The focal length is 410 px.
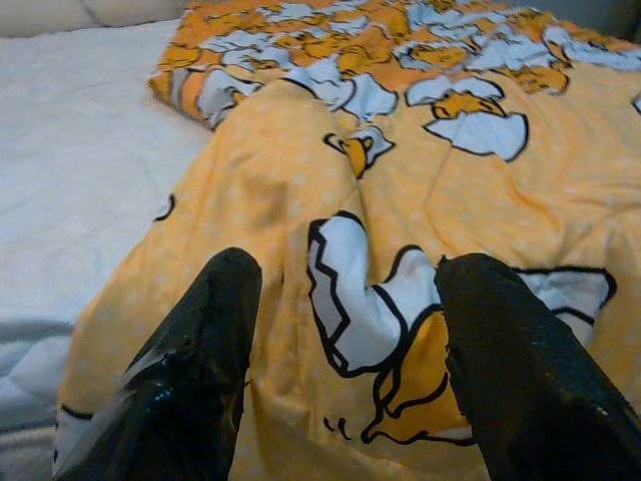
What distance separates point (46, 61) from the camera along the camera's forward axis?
89.9 cm

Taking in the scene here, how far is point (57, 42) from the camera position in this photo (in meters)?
1.021

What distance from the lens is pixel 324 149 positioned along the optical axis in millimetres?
347

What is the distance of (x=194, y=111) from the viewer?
58.7 centimetres

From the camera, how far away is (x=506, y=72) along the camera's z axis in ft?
2.106

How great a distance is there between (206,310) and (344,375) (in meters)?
0.238

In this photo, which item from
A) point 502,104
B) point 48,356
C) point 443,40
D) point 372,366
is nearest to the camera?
point 372,366

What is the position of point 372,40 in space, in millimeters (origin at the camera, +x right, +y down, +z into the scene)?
(106, -393, 804)

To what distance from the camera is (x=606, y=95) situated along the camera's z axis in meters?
0.553

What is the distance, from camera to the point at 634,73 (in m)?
0.607

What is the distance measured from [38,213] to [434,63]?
2.112 ft

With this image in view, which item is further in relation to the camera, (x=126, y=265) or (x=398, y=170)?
(x=398, y=170)

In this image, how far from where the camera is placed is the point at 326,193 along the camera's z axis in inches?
12.26

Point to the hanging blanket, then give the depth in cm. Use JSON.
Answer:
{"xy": [342, 200], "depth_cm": 30.9}

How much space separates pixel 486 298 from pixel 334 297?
20.3 cm

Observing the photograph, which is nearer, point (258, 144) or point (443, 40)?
point (258, 144)

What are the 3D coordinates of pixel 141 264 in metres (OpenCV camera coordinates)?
(-0.151, 0.022, 0.347)

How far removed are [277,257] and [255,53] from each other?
2.037ft
